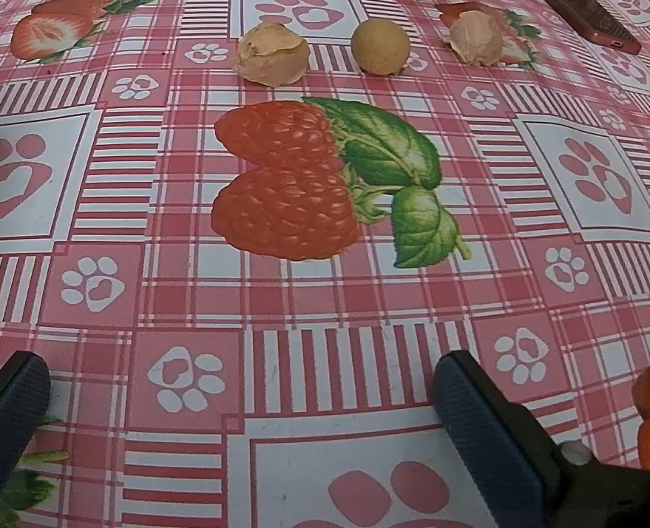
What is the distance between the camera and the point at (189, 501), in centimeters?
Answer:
9.3 cm
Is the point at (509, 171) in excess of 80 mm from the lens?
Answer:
yep
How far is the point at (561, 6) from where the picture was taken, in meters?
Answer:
0.287 m
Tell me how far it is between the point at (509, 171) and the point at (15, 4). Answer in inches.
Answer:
11.8 in
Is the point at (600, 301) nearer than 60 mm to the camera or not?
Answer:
nope
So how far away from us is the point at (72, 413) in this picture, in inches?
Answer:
3.9 in
